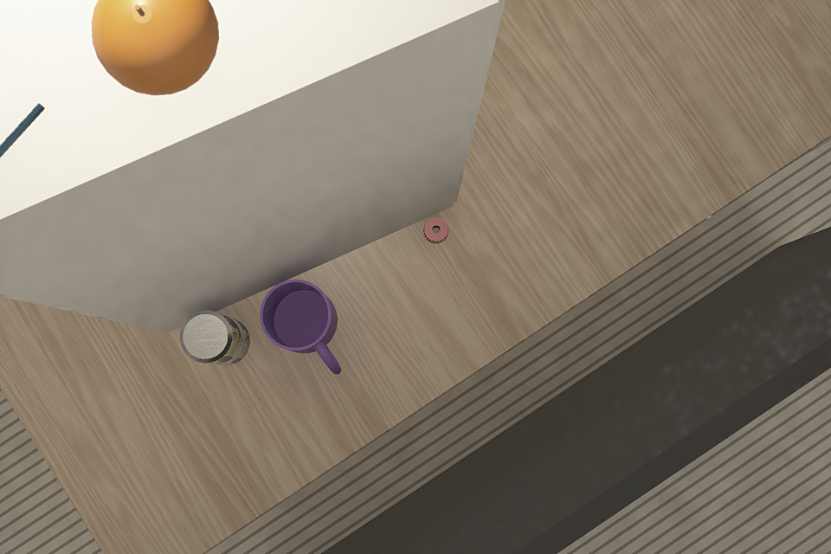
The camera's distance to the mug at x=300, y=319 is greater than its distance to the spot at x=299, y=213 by thirty-five centimetres.
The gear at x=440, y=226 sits one hundred twenty-eight centimetres from the camera.
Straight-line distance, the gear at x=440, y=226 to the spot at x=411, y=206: twelve centimetres.
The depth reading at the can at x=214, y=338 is one hundred fifteen centimetres.
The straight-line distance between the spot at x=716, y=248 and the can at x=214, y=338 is one hundred twenty centimetres.
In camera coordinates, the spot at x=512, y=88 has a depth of one hundred thirty-one centimetres.
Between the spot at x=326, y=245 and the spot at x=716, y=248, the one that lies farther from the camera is the spot at x=716, y=248.
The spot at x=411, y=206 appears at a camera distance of one hundred sixteen centimetres.
